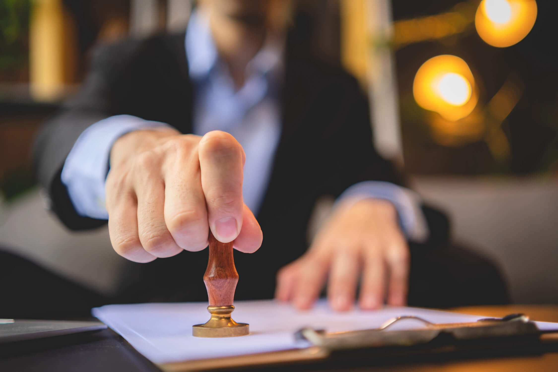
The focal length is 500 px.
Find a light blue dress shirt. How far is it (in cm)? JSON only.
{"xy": [229, 117], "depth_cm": 64.4}
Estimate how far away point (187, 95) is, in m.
0.590
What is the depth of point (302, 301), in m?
0.369
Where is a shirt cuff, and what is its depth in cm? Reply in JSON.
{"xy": [96, 162], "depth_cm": 32.0}
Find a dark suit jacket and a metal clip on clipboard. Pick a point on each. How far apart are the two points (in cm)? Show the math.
Dark suit jacket: pixel (297, 162), depth ≈ 63.8 cm
Metal clip on clipboard: pixel (426, 334), depth ≈ 23.4 cm
Offset in the image plane ≈ 10.8 cm
Depth offset = 63.8 - 23.4 = 40.4 cm
Straight-line distance = √(offset in the image plane² + depth offset²) = √(10.8² + 40.4²) = 41.8 cm
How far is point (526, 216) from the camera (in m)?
0.672
